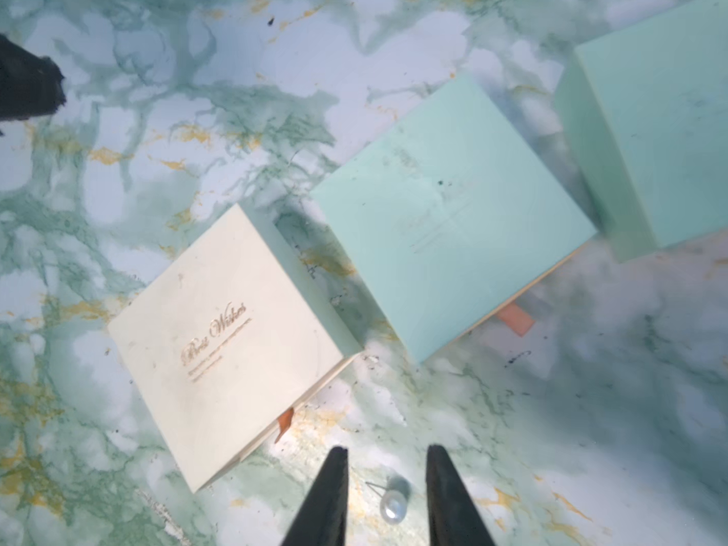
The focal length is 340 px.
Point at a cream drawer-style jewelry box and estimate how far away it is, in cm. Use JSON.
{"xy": [233, 339], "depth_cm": 16.3}
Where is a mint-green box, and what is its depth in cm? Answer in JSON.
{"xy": [704, 100], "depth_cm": 14.3}
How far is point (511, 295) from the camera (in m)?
0.144
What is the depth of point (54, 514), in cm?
20.7
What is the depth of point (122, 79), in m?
0.246
